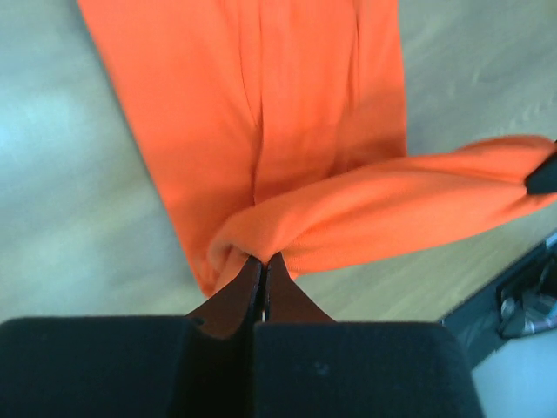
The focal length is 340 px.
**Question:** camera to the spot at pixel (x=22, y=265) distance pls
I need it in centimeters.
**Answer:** 20.9 centimeters.

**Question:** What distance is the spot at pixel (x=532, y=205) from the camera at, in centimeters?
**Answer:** 20.8 centimeters.

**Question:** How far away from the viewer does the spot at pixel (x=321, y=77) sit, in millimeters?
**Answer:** 254 millimeters.

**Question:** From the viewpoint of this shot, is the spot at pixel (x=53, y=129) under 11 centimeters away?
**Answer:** No.

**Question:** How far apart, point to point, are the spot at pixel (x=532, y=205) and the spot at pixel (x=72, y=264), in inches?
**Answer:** 11.6 inches.

